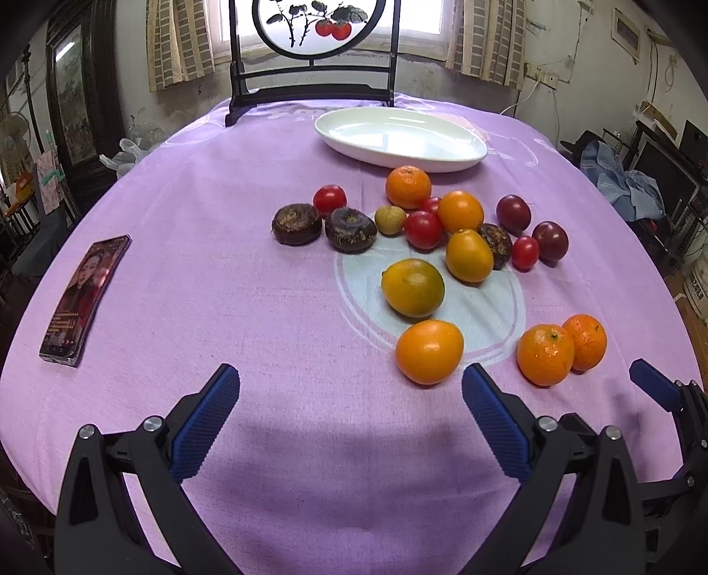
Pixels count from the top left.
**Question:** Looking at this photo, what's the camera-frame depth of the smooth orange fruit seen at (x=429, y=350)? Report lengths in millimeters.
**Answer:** 134 millimeters

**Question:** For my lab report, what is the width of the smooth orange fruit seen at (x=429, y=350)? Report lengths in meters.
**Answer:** 0.038 meters

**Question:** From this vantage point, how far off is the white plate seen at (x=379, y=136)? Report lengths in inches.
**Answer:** 14.9 inches

